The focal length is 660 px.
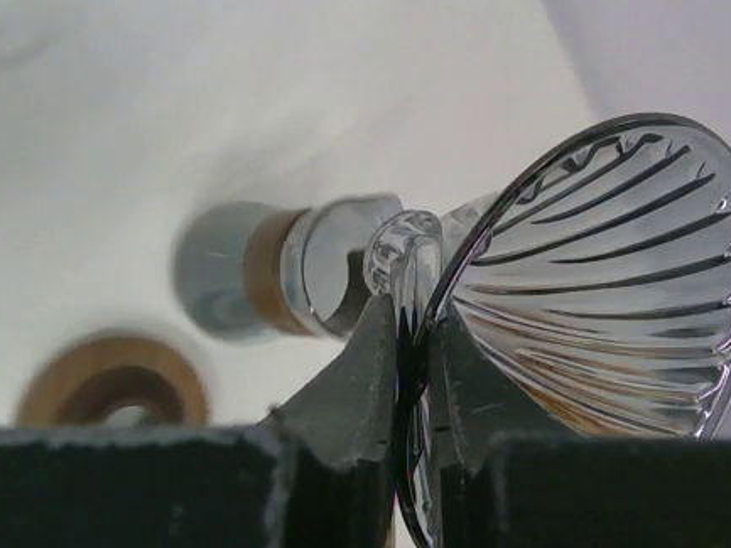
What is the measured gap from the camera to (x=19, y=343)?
352 mm

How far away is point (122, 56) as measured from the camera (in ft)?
1.25

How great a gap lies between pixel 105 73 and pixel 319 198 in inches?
6.13

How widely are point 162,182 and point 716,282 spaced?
0.32 metres

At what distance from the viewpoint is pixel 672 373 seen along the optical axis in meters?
0.16

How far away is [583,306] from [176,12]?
0.34 m

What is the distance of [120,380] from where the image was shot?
36.6 cm

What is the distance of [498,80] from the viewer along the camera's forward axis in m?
0.59

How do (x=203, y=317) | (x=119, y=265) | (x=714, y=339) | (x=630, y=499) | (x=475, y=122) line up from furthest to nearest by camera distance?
(x=475, y=122), (x=203, y=317), (x=119, y=265), (x=714, y=339), (x=630, y=499)

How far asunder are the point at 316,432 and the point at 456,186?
48.8cm

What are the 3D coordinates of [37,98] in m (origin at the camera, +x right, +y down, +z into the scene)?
(-0.173, -0.094, 0.356)

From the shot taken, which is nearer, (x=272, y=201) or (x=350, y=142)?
(x=272, y=201)

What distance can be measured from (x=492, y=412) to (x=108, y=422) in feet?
1.04

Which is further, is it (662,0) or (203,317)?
(662,0)

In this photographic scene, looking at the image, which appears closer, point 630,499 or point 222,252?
point 630,499

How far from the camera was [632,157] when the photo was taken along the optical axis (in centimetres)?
15.0

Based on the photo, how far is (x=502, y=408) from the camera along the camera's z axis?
0.275 ft

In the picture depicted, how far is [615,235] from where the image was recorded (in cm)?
16.0

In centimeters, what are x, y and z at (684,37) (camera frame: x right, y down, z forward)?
(29.7, -22.1, 58.3)

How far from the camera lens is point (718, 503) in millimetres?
32

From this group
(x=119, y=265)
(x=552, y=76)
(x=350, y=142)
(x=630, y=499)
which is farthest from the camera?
(x=552, y=76)

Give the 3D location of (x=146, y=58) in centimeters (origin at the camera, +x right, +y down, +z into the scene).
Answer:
(-13.0, -12.8, 39.1)

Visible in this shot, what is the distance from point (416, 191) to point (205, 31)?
19.6 centimetres
